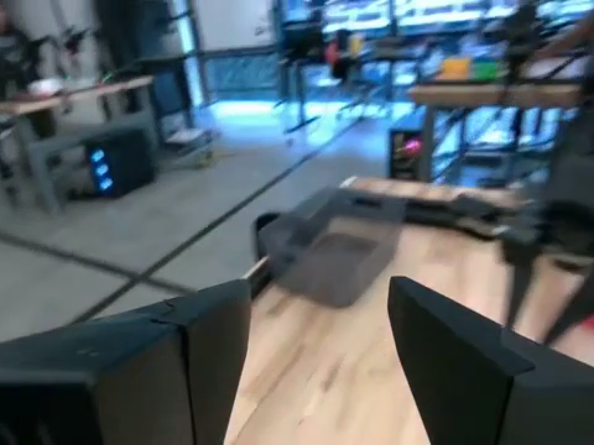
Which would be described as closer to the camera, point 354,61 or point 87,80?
point 87,80

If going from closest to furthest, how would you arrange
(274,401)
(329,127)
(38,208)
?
(274,401) → (38,208) → (329,127)

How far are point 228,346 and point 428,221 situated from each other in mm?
647

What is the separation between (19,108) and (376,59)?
129.91 inches

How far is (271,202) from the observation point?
3022mm

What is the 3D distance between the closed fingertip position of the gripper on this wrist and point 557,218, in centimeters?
27.2

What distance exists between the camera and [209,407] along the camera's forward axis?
0.070 meters

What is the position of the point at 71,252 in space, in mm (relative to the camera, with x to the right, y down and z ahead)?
(-1468, 197, 2533)

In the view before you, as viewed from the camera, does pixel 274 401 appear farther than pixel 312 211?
No

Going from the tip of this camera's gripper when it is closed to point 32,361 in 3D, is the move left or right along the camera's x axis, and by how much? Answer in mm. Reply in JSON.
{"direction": "left", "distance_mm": 38}

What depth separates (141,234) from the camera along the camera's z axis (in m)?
2.697

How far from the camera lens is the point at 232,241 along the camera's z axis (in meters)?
2.501

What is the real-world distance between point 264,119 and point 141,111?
185.9cm

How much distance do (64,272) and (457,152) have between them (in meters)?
2.743

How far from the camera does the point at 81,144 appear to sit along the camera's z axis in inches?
125.35

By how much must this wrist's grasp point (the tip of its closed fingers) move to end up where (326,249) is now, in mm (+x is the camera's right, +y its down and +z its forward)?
(40, 22, 534)

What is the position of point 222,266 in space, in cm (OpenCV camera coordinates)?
(-42.4, 24.8, 224.9)

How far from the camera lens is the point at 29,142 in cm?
289.8

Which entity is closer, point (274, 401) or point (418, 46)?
point (274, 401)

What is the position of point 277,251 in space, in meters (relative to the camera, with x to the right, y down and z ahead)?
(-0.026, 0.038, 0.525)

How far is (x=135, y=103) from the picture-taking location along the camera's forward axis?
3.920 meters

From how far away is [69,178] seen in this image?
3419 millimetres

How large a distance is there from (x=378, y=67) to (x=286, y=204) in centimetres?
243.0

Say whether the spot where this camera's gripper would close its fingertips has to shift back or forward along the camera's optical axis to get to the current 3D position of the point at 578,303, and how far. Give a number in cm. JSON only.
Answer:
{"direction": "forward", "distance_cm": 17.9}

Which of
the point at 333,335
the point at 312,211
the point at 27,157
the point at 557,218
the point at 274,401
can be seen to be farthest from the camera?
the point at 27,157

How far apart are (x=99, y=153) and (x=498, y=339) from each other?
3556mm

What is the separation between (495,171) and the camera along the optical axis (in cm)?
273.9
